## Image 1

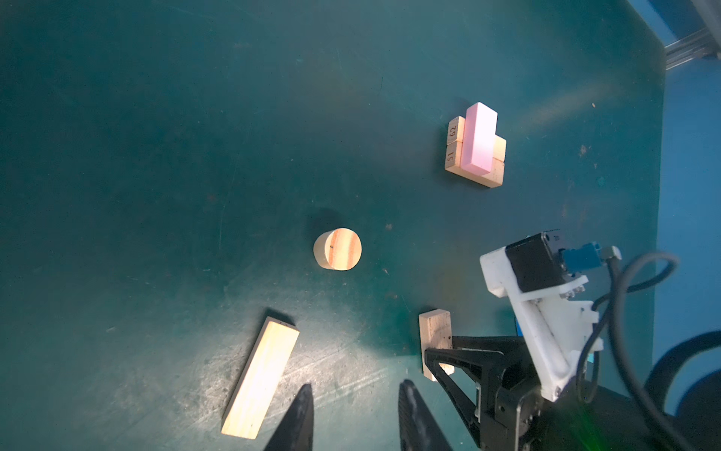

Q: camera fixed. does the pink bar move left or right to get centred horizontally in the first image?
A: left
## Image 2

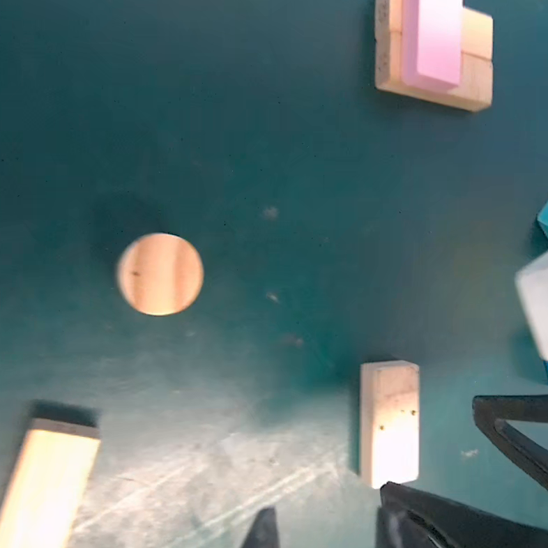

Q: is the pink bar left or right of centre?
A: right
